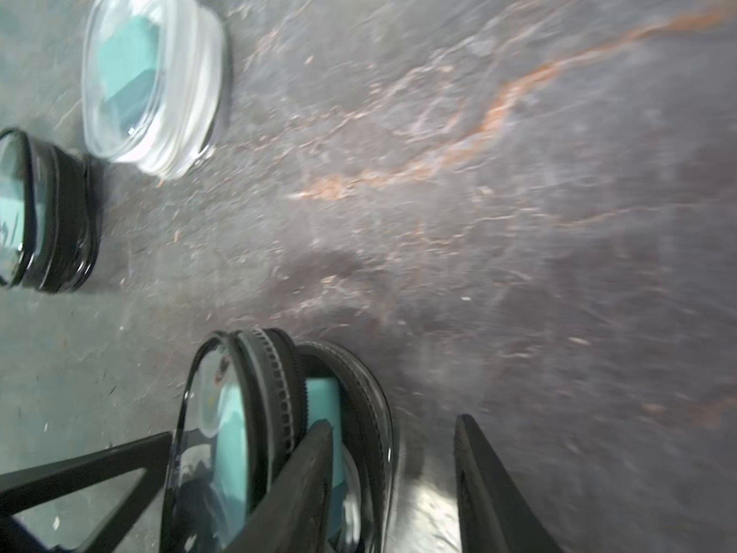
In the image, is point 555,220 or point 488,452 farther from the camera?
point 555,220

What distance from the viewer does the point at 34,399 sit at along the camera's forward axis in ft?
0.833

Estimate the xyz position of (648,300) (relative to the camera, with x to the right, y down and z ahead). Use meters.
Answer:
(0.084, 0.007, 0.087)

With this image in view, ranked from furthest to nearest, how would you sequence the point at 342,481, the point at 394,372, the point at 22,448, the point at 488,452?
1. the point at 22,448
2. the point at 394,372
3. the point at 342,481
4. the point at 488,452

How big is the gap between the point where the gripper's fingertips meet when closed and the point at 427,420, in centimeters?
2.4

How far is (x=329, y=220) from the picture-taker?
0.141 metres

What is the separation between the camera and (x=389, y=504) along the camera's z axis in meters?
0.119

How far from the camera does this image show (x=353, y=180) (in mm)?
138

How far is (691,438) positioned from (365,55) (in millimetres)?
174

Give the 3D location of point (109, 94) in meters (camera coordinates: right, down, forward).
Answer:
(-0.142, -0.094, 0.177)

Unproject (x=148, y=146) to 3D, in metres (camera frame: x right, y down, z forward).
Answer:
(-0.109, -0.061, 0.160)

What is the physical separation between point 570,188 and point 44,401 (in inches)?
14.10

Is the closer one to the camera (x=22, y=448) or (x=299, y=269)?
(x=299, y=269)

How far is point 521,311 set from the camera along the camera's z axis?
103mm

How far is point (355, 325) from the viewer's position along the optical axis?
0.432 feet

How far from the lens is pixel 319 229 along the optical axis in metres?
0.144

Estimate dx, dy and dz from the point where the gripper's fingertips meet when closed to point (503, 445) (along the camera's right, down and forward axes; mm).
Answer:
(39, 5, 6)

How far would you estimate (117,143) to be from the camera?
0.175 metres

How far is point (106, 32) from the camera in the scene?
0.182 m

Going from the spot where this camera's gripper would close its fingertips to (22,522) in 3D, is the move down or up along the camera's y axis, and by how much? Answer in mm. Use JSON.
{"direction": "down", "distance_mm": 115}

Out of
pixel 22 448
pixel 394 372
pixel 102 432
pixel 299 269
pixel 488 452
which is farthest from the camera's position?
pixel 22 448

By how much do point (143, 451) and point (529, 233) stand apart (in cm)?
19.0

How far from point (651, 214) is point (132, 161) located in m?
0.226

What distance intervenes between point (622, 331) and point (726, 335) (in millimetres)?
23

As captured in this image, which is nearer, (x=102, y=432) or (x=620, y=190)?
(x=620, y=190)

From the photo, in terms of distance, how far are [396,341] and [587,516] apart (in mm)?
77

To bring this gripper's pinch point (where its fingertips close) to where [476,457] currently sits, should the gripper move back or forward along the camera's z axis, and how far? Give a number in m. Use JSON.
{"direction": "back", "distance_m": 0.023}
